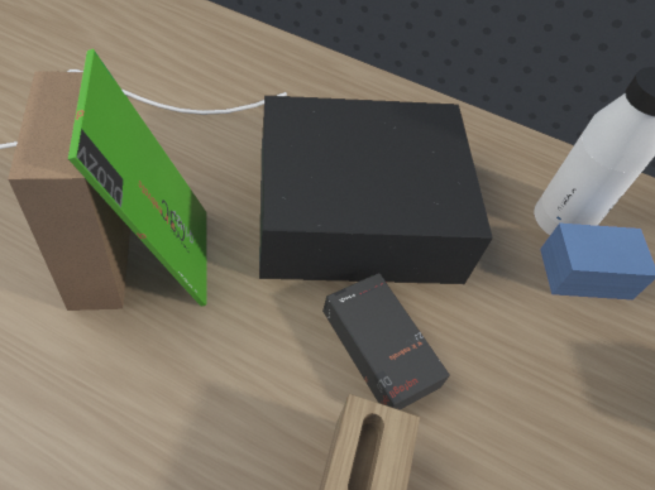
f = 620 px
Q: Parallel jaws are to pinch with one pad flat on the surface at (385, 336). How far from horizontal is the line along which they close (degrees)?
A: 90°.
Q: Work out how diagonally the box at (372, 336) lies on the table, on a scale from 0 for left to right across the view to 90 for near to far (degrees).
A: 60°.
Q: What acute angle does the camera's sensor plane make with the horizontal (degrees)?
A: 34°.
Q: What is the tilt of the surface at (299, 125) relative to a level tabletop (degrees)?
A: 0°.
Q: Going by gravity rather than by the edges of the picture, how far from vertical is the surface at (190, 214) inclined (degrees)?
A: 20°.
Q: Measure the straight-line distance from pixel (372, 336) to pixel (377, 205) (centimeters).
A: 8 cm.
